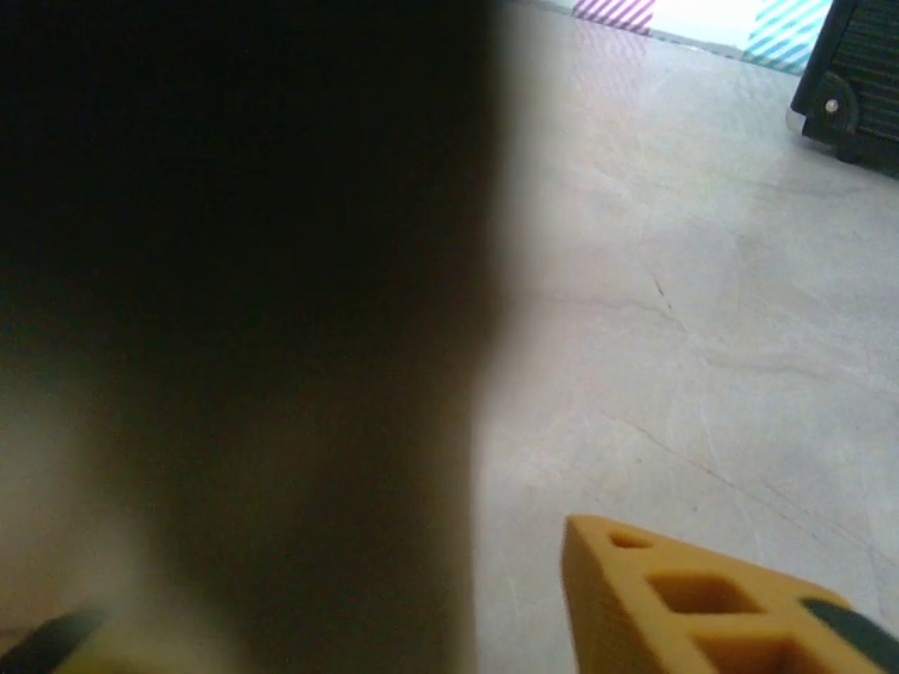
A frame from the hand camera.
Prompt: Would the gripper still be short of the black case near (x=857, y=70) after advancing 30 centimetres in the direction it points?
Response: no

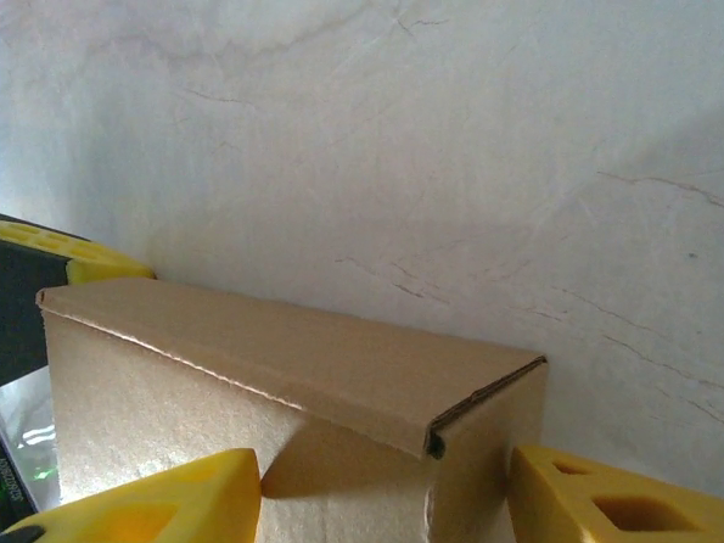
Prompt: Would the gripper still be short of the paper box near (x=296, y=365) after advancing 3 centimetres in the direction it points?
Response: no

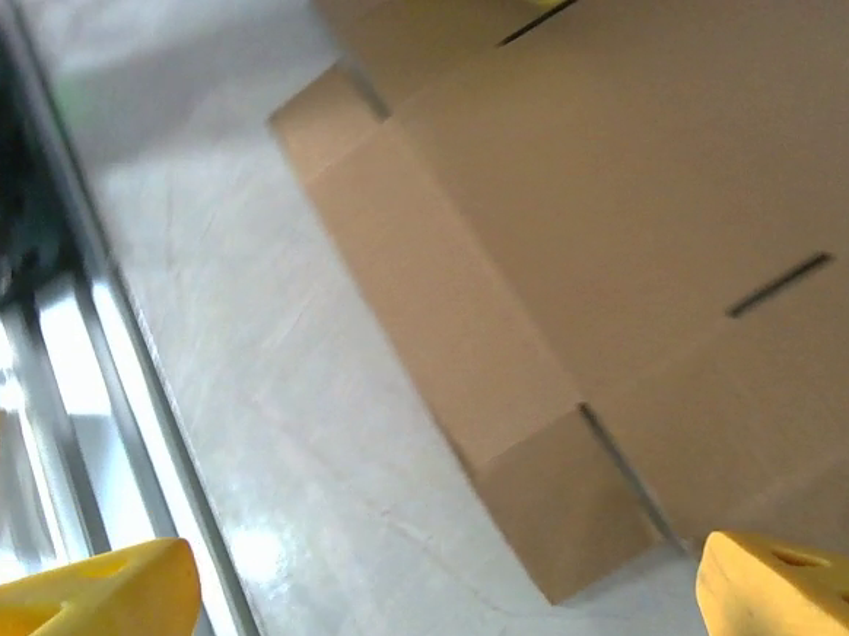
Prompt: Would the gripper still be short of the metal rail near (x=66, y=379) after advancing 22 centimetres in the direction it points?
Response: no

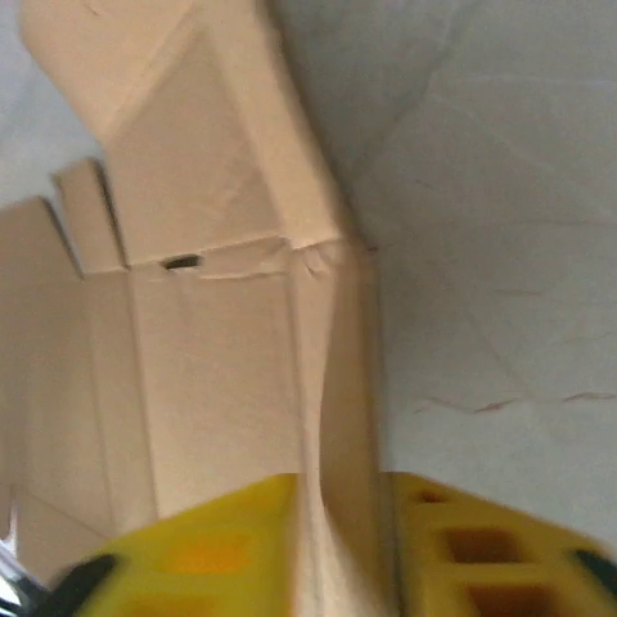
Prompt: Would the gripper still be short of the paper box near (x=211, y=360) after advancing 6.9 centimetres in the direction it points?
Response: yes

